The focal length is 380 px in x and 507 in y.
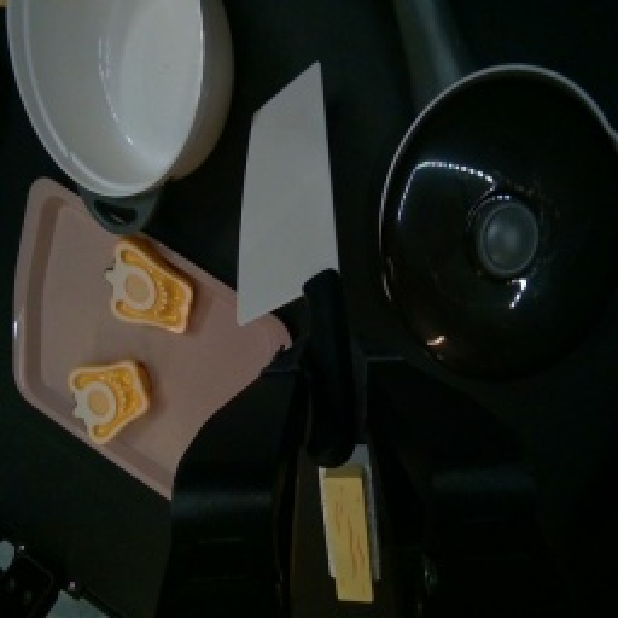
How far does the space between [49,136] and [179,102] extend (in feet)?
0.227

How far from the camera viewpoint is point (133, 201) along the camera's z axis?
20.9 cm

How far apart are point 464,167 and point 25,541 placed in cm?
43.1

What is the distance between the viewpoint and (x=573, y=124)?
179mm

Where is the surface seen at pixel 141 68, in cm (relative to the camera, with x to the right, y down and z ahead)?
(-10.1, -10.6, 22.3)

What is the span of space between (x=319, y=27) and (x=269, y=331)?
13.6 cm

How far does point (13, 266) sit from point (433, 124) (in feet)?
1.014

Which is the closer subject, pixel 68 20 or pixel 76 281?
pixel 68 20

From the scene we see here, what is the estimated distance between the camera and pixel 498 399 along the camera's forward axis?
0.227 metres

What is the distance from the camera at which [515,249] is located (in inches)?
7.73

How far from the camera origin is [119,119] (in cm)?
22.7

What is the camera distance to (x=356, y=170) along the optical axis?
0.214 m

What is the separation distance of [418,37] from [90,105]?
18.4 centimetres

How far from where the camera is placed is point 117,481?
304mm

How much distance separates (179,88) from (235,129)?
0.036 m

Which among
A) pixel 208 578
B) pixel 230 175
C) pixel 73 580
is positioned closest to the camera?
pixel 208 578

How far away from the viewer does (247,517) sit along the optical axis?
0.229 ft

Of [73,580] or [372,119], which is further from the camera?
[73,580]

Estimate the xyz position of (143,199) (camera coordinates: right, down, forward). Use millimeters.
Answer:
(-92, -45, 208)

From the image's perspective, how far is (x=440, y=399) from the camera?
91 millimetres

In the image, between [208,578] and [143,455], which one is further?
[143,455]

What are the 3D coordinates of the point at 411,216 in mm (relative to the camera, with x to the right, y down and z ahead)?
(55, -37, 207)

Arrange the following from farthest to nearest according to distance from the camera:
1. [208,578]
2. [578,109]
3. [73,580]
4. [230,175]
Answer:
[73,580]
[230,175]
[578,109]
[208,578]
